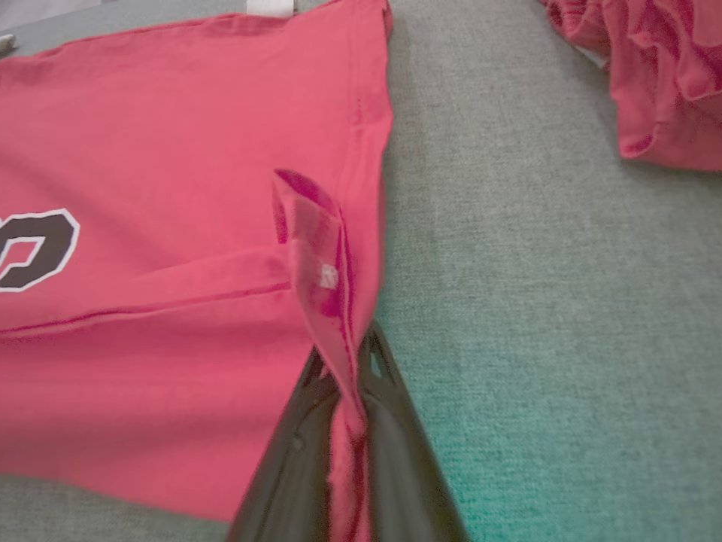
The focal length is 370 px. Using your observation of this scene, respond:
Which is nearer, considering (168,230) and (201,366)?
(201,366)

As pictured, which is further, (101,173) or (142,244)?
(101,173)

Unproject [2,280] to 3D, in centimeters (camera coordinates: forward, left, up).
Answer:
(13.8, 14.3, -0.3)

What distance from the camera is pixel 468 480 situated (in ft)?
0.339

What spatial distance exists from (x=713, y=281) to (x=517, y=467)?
3.64 inches

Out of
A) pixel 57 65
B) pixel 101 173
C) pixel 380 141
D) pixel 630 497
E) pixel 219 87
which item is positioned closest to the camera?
pixel 630 497

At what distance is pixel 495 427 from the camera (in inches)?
4.29

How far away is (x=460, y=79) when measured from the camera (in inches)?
7.02

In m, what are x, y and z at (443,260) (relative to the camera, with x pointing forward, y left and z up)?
(0.134, -0.029, 0.004)

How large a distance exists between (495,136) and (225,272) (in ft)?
0.396

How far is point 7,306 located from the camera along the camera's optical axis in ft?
0.399

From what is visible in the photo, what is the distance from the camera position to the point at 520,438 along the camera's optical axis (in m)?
0.107

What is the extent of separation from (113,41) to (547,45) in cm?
22.9

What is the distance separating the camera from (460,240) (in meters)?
0.137

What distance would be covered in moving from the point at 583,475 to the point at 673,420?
0.106 feet

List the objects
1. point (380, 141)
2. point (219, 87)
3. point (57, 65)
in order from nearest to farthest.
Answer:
point (380, 141)
point (219, 87)
point (57, 65)

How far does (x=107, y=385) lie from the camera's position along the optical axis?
0.364ft

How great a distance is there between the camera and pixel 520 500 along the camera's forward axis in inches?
3.96

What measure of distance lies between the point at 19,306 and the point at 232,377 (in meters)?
0.084

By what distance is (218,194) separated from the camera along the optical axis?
0.478 ft

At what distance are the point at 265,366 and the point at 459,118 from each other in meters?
0.130

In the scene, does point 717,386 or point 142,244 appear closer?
point 717,386

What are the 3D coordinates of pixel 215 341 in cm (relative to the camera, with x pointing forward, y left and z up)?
(11.5, 4.6, -2.2)
